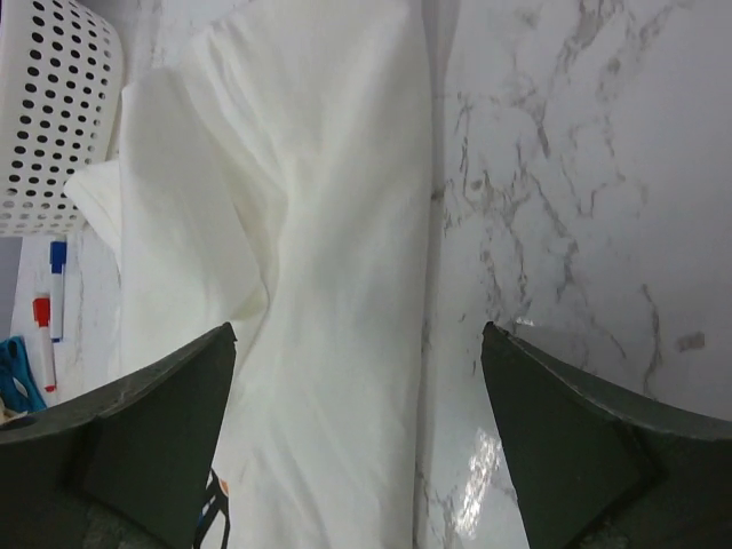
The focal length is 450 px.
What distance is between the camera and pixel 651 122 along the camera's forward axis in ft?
0.410

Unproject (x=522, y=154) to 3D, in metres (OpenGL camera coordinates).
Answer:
(0.053, 0.040, -0.149)

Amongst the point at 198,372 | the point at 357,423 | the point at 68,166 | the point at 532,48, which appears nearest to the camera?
the point at 198,372

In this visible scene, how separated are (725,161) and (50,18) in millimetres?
414

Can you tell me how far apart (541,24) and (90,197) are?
0.281 metres

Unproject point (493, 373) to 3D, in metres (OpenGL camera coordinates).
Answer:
(0.040, -0.030, -0.139)

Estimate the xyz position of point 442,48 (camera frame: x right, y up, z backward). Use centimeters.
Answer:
(3.0, 8.8, -17.2)

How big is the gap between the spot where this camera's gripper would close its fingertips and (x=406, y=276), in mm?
40

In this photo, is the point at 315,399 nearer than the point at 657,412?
No

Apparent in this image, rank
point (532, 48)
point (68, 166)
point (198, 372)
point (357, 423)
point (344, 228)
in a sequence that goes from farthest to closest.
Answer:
point (68, 166) → point (344, 228) → point (357, 423) → point (532, 48) → point (198, 372)

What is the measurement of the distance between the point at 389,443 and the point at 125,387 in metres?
0.100

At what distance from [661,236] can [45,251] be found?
60.0 centimetres

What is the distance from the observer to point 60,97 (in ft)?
1.104

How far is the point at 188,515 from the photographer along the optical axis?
10.9 centimetres

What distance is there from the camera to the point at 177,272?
0.684ft

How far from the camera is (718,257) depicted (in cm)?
11.4

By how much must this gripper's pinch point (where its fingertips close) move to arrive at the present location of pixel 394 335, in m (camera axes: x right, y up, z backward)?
(0.013, -0.002, -0.023)

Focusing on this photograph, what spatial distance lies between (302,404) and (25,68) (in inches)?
12.44

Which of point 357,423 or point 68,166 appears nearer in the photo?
point 357,423

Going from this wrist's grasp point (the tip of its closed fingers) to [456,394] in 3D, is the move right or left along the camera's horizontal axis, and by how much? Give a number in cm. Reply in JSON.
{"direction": "right", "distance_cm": 3.5}

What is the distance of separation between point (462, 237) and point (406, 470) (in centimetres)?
8.8

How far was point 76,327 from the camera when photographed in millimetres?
432

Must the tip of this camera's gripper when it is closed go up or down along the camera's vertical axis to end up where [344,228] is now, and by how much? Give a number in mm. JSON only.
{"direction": "up", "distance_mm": 42}

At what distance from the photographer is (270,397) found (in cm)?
21.6

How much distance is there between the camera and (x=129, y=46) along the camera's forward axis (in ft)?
1.239

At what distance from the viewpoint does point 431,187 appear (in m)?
0.172
